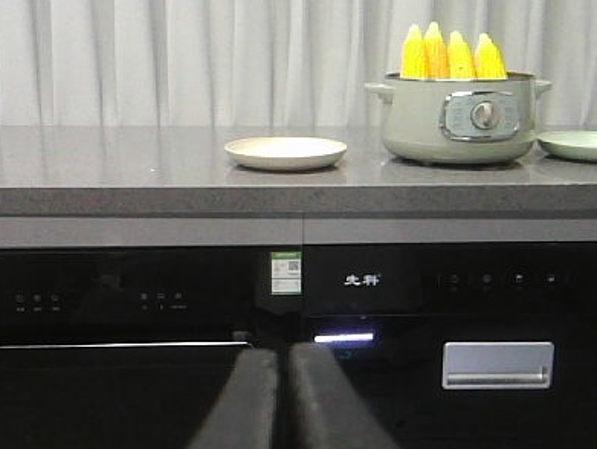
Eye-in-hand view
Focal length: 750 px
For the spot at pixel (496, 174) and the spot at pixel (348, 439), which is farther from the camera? My answer is the spot at pixel (496, 174).
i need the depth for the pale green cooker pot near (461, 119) About 110.6 centimeters.
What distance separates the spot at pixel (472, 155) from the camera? I'd estimate 112.7 centimeters.
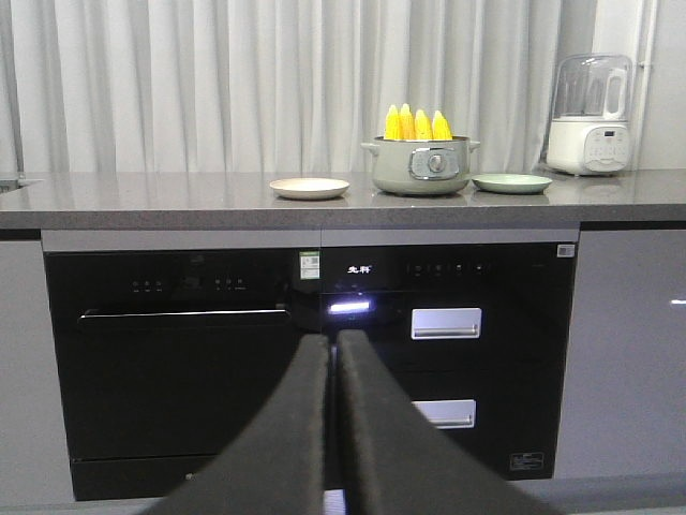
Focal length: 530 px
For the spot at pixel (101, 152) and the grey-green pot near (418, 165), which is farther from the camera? My answer is the spot at pixel (101, 152).
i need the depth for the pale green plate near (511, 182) About 128.2 centimeters.
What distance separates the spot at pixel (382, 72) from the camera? I'd estimate 168.1 centimeters.
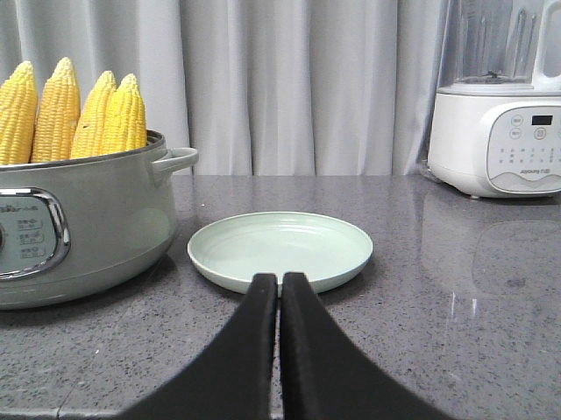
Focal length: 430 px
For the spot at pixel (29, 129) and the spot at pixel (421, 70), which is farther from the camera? My answer is the spot at pixel (421, 70).
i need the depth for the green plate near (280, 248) About 49.2 centimeters.
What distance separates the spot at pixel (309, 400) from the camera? I'd estimate 6.3 centimeters.
